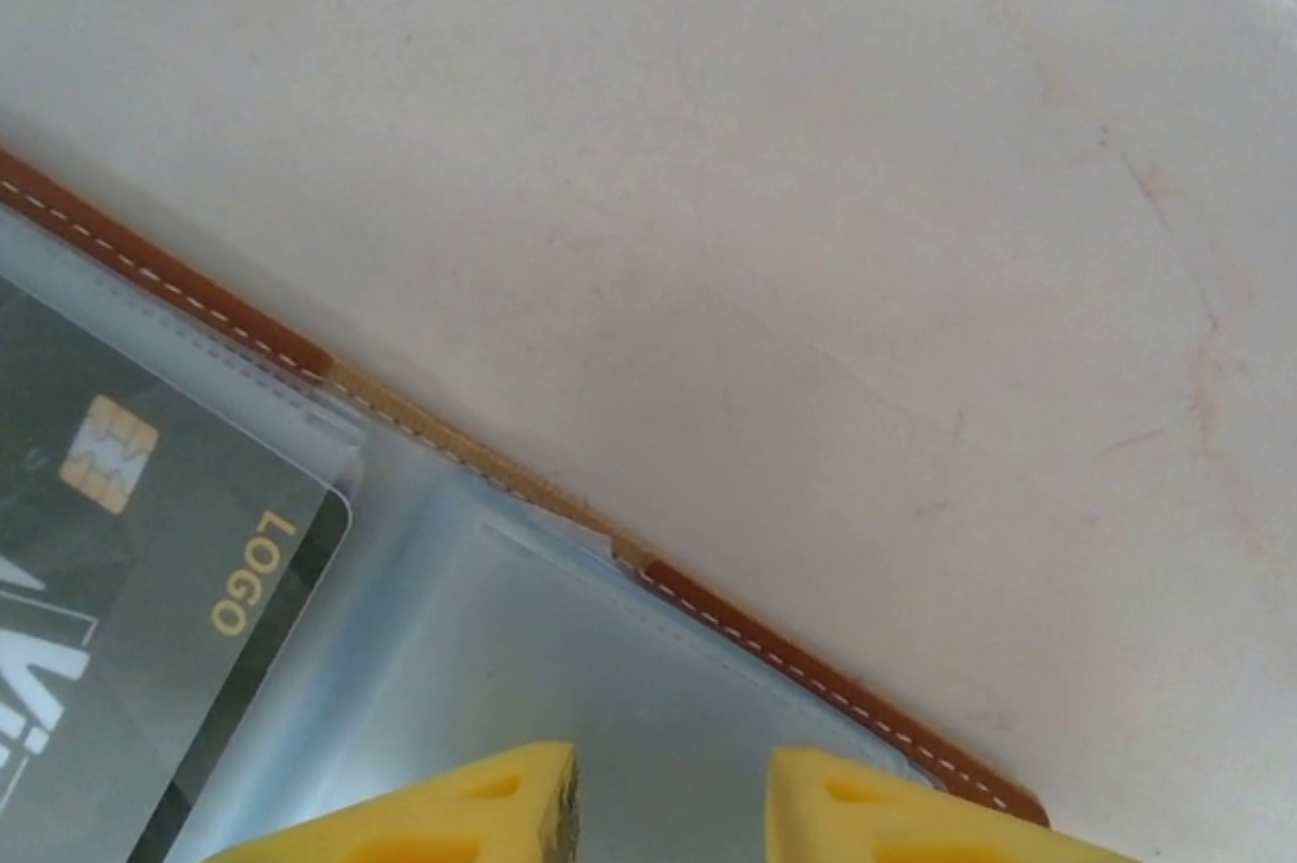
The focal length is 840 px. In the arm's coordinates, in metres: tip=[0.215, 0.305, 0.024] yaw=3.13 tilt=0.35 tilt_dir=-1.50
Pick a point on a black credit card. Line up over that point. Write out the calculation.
Black credit card: at (157, 547)
Spot straight below the gripper: (676, 744)
Offset right in the image ≈ -0.065 m
Offset up in the image ≈ 0.024 m
Image right, in the arm's axes = (cos(yaw), sin(yaw)) = (cos(3.13), sin(3.13)) = (-1.000, 0.012)
Image up, in the arm's axes = (-sin(yaw), cos(yaw)) = (-0.012, -1.000)
Move = offset right · image right + offset up · image up = -0.065 · (-1.000, 0.012) + 0.024 · (-0.012, -1.000) = (0.065, -0.025) m
New position = tip + move = (0.215, 0.305) + (0.065, -0.025) = (0.280, 0.280) m
Length of the move = √(0.065² + (-0.025)²) = 0.070 m
Lined up already (within 0.02 m)? 0.070 ≥ 0.02, so no
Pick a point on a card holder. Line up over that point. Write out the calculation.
Card holder: at (483, 618)
Spot straight below the gripper: (676, 744)
Offset right in the image ≈ -0.024 m
Offset up in the image ≈ 0.016 m
Image right, in the arm's axes = (cos(yaw), sin(yaw)) = (cos(3.13), sin(3.13)) = (-1.000, 0.012)
Image up, in the arm's axes = (-sin(yaw), cos(yaw)) = (-0.012, -1.000)
Move = offset right · image right + offset up · image up = -0.024 · (-1.000, 0.012) + 0.016 · (-0.012, -1.000) = (0.024, -0.016) m
New position = tip + move = (0.215, 0.305) + (0.024, -0.016) = (0.239, 0.289) m
Length of the move = √(0.024² + (-0.016)²) = 0.029 m
Lined up already (within 0.02 m)? 0.029 ≥ 0.02, so no
